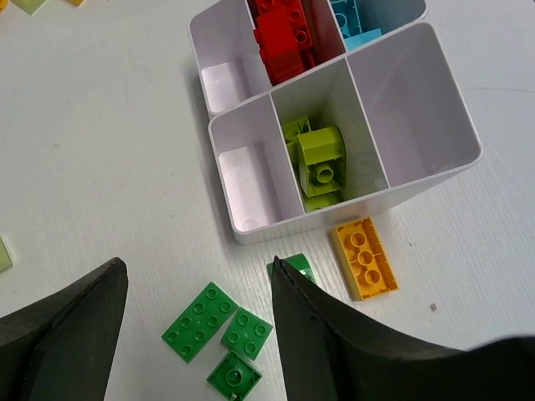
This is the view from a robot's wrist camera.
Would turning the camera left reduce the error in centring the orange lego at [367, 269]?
no

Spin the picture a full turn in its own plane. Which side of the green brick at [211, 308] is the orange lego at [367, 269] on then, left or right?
right

